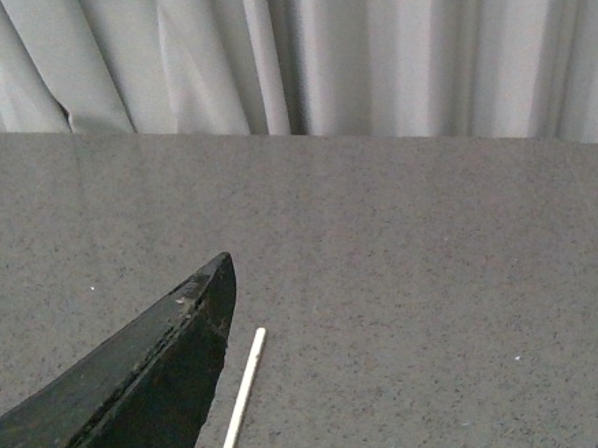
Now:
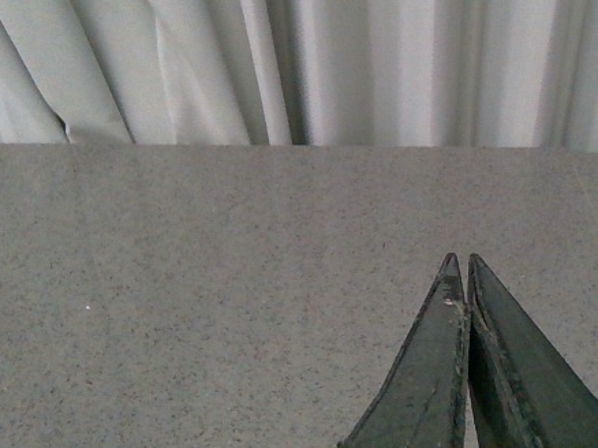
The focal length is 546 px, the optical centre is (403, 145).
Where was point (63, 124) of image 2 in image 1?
[66, 114]
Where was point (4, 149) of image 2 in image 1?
[8, 138]
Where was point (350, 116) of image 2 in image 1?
[348, 107]
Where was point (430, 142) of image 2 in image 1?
[427, 132]
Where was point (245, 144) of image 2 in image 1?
[245, 133]
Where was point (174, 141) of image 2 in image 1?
[175, 130]
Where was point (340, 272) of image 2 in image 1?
[338, 255]
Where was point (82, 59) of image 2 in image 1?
[85, 49]
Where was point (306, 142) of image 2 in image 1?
[305, 132]
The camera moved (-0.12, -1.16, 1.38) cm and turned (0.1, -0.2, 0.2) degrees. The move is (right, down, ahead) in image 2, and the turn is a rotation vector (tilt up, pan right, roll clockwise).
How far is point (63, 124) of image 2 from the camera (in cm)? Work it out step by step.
In image 1: (66, 114)
Lens distortion: small
Without the rotation = (66, 114) rotated by (-0.1, 0.2, -0.2) degrees = (69, 116)
Disparity in y = 116 - 124 = -8 px, too small to triangulate
Depth: about 69.7 cm
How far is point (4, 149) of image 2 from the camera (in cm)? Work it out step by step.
In image 1: (8, 138)
Lens distortion: small
Without the rotation = (8, 138) rotated by (-0.1, 0.2, -0.2) degrees = (11, 140)
Disparity in y = 140 - 149 = -9 px, too small to triangulate
Depth: about 69.6 cm
